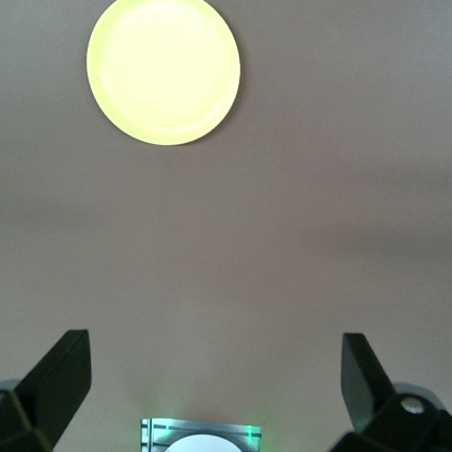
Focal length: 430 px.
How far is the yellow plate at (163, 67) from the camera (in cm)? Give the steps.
Real size ≈ 18.6 cm
Edges: (86, 65), (239, 65)
Size in the image = 239 - 86 = 153 px
Depth = focal length × real size / size in the image = 430 × 18.6 / 153 = 52.3 cm
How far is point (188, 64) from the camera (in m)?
0.53
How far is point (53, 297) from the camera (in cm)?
62.5
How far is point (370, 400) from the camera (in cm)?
11.5
